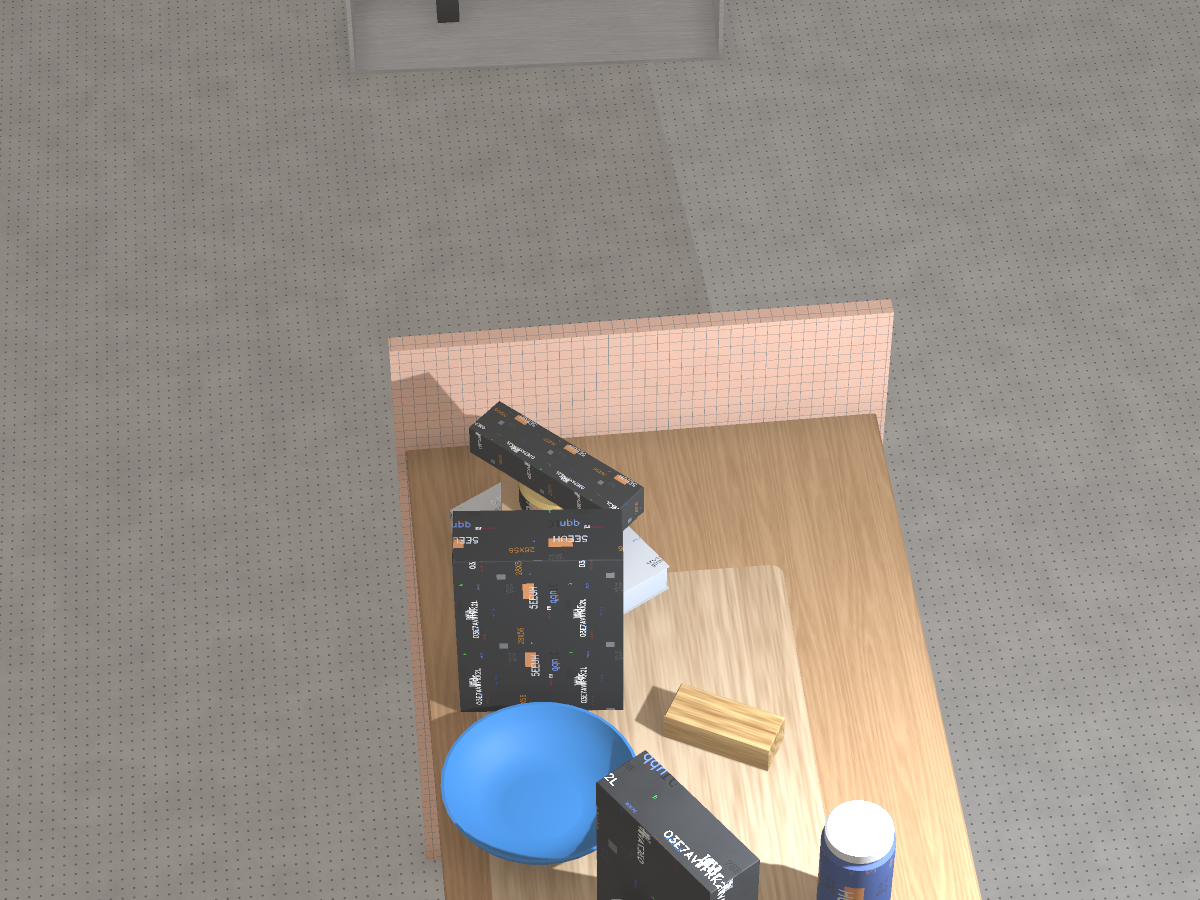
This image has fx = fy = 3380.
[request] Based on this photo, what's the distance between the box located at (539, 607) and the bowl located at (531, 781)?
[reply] 0.18 m.
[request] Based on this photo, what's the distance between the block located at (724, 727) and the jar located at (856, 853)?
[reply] 0.28 m.
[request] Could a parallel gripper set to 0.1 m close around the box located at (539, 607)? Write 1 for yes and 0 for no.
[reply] 0
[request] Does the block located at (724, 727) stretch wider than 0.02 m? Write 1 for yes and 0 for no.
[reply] 1
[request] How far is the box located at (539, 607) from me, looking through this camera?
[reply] 3.23 m.
